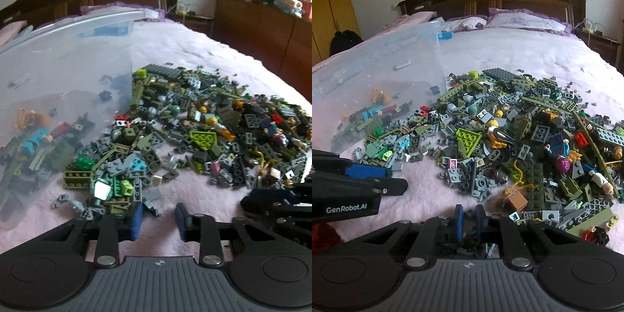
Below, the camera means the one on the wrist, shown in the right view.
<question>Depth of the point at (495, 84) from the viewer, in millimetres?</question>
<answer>I'd estimate 317 millimetres.</answer>
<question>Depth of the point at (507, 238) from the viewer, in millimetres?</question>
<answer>I'd estimate 71 millimetres.</answer>
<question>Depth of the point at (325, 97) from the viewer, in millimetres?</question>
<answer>I'd estimate 182 millimetres.</answer>
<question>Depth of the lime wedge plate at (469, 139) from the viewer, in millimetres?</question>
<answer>I'd estimate 212 millimetres.</answer>
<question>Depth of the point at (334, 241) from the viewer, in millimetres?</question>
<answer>I'd estimate 141 millimetres.</answer>
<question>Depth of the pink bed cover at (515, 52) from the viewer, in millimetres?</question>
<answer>I'd estimate 546 millimetres.</answer>
